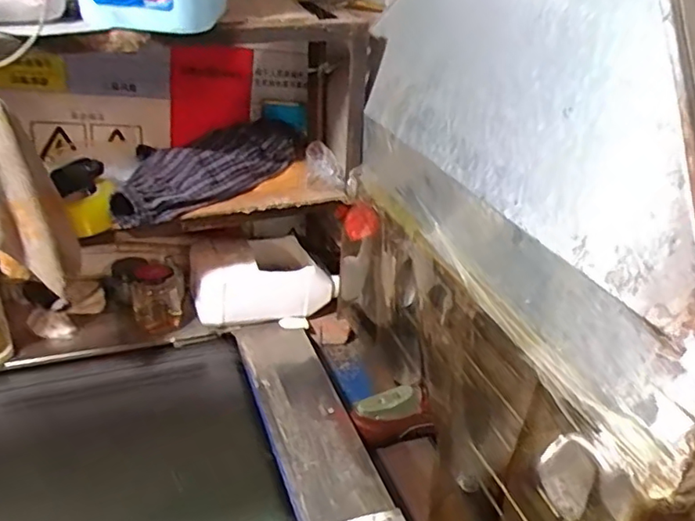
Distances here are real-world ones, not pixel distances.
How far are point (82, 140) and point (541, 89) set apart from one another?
804mm

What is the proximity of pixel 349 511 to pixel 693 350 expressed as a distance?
51.9cm

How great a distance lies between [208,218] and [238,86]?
0.300m

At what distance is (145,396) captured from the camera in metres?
1.011

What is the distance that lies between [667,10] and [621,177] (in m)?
0.154

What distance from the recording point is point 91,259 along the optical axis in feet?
3.883

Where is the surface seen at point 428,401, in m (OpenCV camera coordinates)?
(0.137, 0.238, 0.990)

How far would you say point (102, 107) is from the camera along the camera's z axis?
1.028m

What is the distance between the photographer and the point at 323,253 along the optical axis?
1.325 meters

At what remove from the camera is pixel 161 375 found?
3.432ft

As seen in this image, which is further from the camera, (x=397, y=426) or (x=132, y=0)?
(x=397, y=426)

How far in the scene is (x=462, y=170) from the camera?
0.747m

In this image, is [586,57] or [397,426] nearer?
[586,57]

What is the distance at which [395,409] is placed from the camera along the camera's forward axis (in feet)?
3.171

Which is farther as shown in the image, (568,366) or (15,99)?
(15,99)

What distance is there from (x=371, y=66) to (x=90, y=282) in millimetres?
691

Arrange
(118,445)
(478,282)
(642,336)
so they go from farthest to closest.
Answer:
(118,445)
(478,282)
(642,336)

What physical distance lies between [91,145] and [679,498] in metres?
1.028

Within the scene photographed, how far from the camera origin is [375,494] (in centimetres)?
85.2

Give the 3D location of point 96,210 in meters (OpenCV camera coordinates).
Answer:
(-0.370, -0.074, 0.874)

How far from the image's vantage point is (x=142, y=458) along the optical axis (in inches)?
35.79

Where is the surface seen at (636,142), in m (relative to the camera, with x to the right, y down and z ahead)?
(0.265, -0.108, 0.535)

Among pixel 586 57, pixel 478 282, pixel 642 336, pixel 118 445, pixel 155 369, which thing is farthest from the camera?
pixel 155 369
